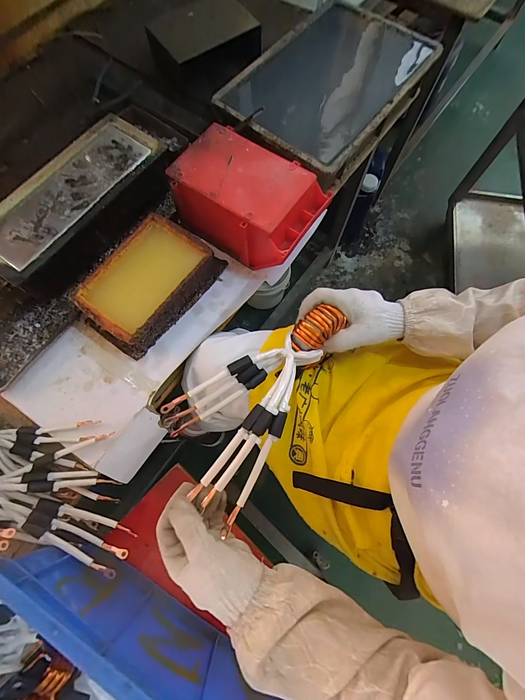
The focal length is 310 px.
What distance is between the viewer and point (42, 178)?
0.531 metres

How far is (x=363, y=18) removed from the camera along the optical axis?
712 millimetres

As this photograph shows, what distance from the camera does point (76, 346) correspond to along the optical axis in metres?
0.527

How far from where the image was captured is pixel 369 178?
1.170m

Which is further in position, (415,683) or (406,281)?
(406,281)

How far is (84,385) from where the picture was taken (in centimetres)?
50.7

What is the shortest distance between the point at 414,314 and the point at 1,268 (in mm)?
597

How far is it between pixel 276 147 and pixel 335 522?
24.91 inches

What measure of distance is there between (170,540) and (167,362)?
0.894 ft

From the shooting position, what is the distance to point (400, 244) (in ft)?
5.008

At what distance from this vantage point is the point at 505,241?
1408 mm

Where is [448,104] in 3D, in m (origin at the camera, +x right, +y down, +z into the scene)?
(1.043, -1.376, 1.766)

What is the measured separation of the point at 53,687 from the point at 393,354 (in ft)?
1.987

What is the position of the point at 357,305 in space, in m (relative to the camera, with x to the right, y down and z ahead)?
(0.120, -0.057, 0.400)

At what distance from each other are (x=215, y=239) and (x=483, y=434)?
1.604ft

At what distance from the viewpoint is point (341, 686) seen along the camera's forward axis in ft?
0.867

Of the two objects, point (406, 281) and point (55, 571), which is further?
point (406, 281)

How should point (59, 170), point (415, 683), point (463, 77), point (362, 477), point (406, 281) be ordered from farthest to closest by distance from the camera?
point (463, 77)
point (406, 281)
point (59, 170)
point (362, 477)
point (415, 683)

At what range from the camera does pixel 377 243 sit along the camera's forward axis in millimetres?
1504

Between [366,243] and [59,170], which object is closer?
[59,170]

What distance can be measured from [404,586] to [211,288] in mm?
516

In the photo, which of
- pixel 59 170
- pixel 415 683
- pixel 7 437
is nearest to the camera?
pixel 415 683

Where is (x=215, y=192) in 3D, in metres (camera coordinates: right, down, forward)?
(-0.073, -0.242, 0.483)
